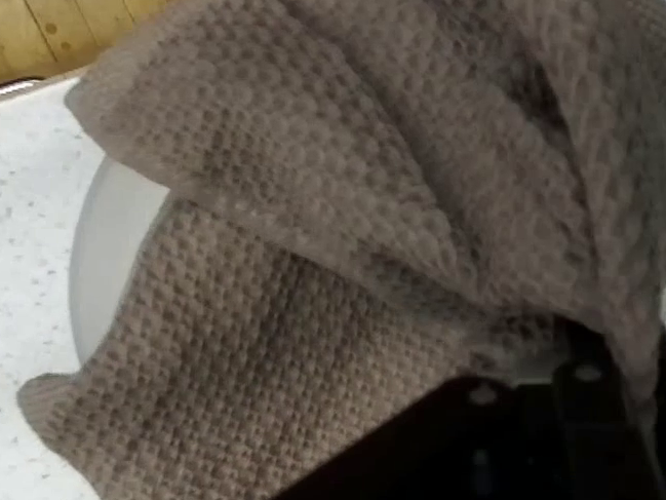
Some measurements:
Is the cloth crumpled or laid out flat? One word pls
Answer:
Crumpled
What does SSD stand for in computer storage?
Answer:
Solid-state drive
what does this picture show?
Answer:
A close-up of a textured brown cloth at a robot's gripper, over a pale round-edged object on a white speckled surface.
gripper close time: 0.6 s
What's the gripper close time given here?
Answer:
The gripper close time is 0.6 s.
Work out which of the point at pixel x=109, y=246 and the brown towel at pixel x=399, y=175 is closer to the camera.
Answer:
The brown towel.
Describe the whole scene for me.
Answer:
A brown cloth with a bumpy, waffle-like texture fills most of the view, draped over something pale with a rounded edge. It lies on a white speckled surface, with a strip of yellowish wood in the top left corner. Dark gripper parts show at the bottom right, right up against the cloth.
